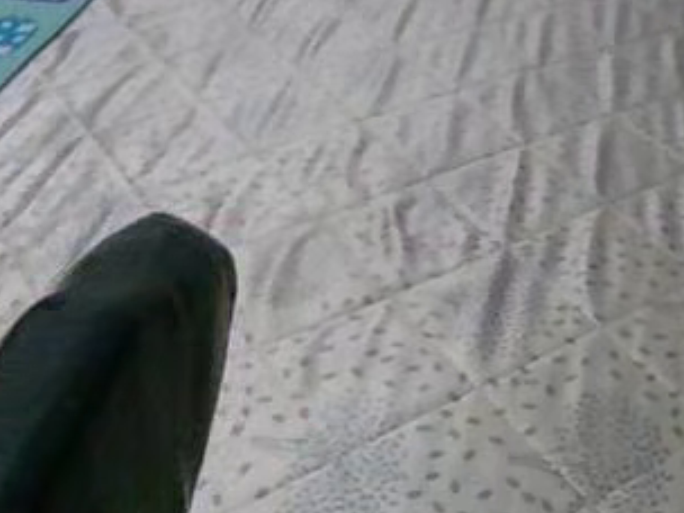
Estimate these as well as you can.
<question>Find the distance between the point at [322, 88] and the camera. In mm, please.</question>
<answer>I'd say 812 millimetres.</answer>
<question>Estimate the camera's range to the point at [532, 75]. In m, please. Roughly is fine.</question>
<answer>Approximately 0.83 metres.</answer>
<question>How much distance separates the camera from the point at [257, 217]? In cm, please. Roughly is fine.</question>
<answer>68 centimetres from the camera.</answer>
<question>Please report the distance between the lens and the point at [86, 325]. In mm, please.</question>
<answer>Around 76 millimetres.</answer>
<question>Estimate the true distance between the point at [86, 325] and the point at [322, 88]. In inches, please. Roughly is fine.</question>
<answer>Estimated: 30 inches.</answer>
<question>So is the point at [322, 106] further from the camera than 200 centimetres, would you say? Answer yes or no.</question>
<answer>no</answer>
